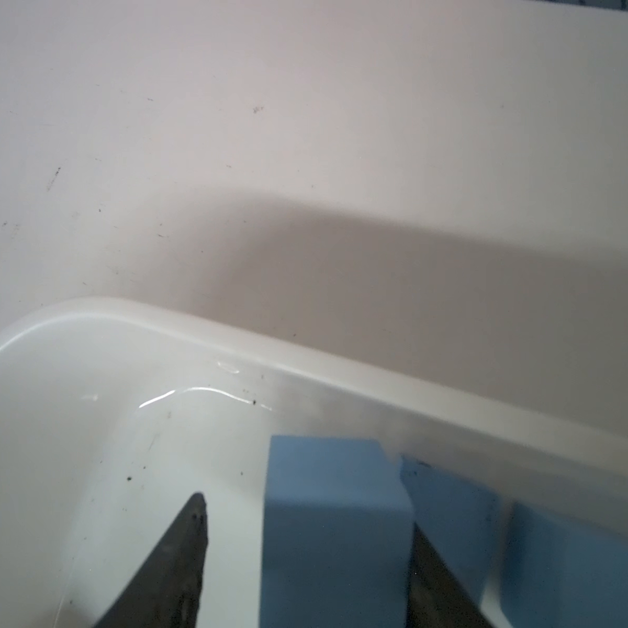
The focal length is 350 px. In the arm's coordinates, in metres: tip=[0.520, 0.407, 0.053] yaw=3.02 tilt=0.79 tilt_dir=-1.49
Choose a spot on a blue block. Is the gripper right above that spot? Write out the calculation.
Blue block: at (335, 517)
Spot straight below the gripper: (293, 511)
Offset right in the picture ≈ 0.013 m
Offset up in the picture ≈ 0.005 m
Picture right, in the arm's axes = (cos(yaw), sin(yaw)) = (cos(3.02), sin(3.02)) = (-0.993, 0.121)
Picture up, in the arm's axes = (-sin(yaw), cos(yaw)) = (-0.121, -0.993)
Move = offset right * picture right + offset up * picture up = 0.013 * (-0.993, 0.121) + 0.005 * (-0.121, -0.993) = (-0.014, -0.003) m
Target = tip + move = (0.520, 0.407) + (-0.014, -0.003) = (0.506, 0.404) m
Distance to move = sqrt((-0.014)^2 + (-0.003)^2) = 0.014 m
Lined up (within 0.02 m)? 0.014 < 0.02, so yes
